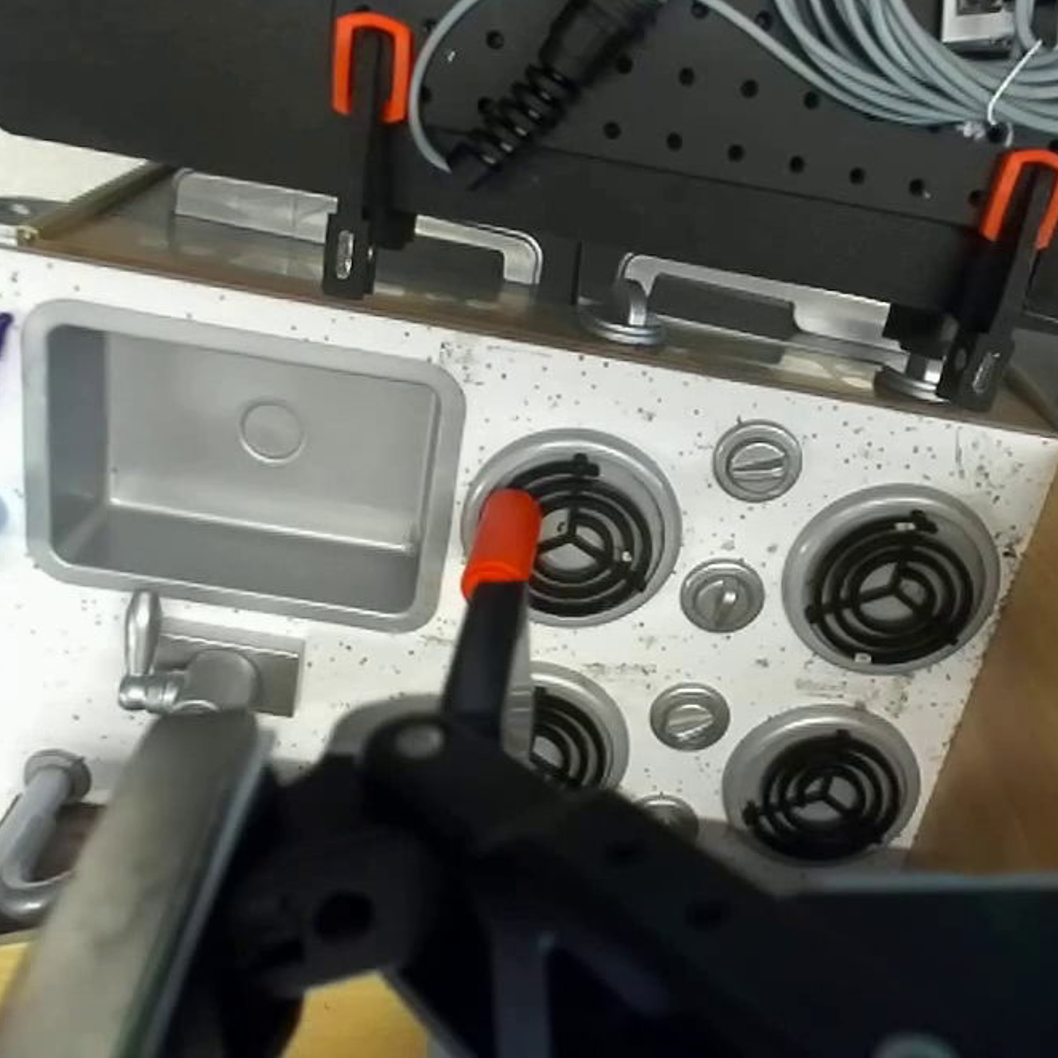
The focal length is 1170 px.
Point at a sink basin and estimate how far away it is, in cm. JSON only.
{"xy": [242, 456], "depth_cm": 77.3}
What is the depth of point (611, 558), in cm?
71.4
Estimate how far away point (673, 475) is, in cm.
70.2
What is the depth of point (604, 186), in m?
0.484
